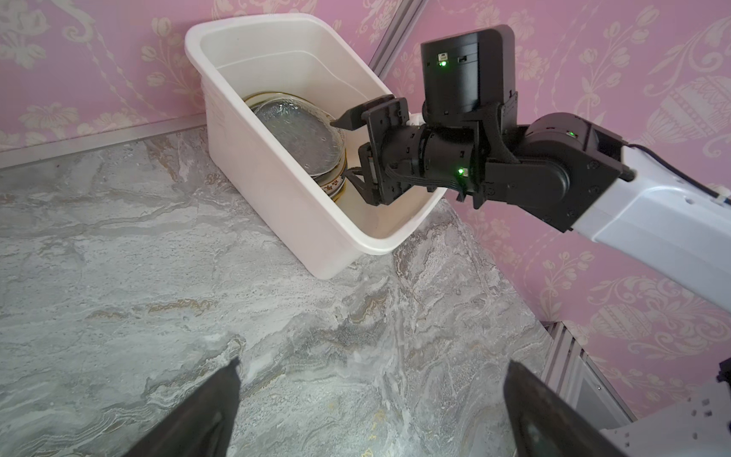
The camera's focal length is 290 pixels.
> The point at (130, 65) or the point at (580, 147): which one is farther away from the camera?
My answer is the point at (130, 65).
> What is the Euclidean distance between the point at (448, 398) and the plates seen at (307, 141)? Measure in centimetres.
~45.1cm
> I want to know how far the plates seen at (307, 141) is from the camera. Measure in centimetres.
It's about 47.3cm away.
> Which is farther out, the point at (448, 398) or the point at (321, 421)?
The point at (448, 398) is the farther one.
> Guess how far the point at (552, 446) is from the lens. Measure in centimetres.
Estimated at 7.3cm.
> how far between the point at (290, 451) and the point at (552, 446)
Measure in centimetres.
Straight line: 36.3cm.
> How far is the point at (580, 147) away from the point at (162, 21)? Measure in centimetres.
Best guess: 46.5cm.
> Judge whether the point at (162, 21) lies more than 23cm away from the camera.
yes
